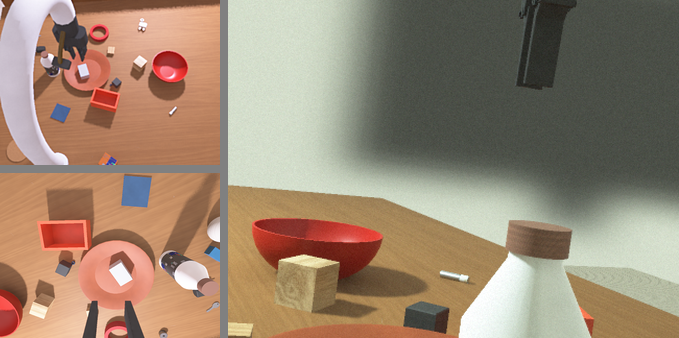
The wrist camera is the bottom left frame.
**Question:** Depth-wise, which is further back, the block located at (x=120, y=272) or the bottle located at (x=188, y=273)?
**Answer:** The block.

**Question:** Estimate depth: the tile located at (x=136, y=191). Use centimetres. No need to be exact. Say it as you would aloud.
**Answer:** Thirty-two centimetres.

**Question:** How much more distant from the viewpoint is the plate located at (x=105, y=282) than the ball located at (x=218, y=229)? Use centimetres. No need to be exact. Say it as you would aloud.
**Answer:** Ten centimetres.

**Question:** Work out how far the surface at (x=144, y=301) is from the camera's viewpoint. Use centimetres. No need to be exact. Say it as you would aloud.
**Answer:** Forty-two centimetres.

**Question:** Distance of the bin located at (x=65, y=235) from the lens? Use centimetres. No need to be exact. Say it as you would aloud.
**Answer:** Thirty-six centimetres.

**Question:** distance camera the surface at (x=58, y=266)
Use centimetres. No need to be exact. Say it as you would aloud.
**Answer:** Thirty-five centimetres.

